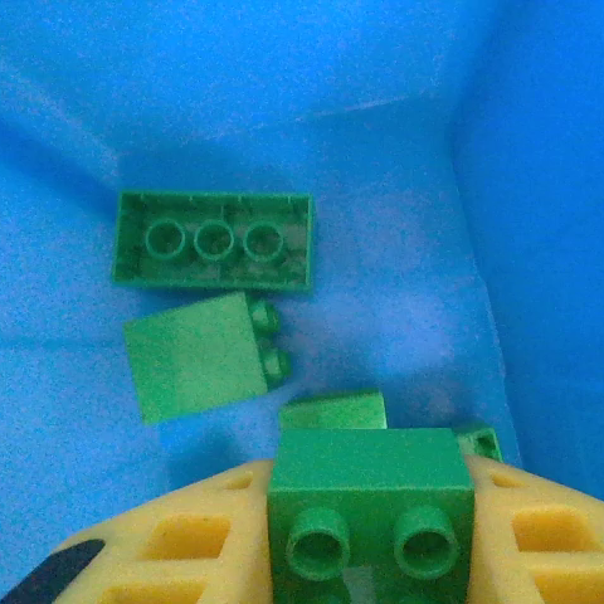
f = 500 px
If the fingers spread to 2 cm, is the green lego at (x=179, y=239) narrow enough for them? Return a boolean.
false

Going by the photo, to move the green lego at (x=179, y=239) to where the small green brick at (x=477, y=439) is, would you go right or left?
right

vertically in the picture, does the small green brick at (x=477, y=439) go down or up to reach the green lego at (x=179, y=239)?
up

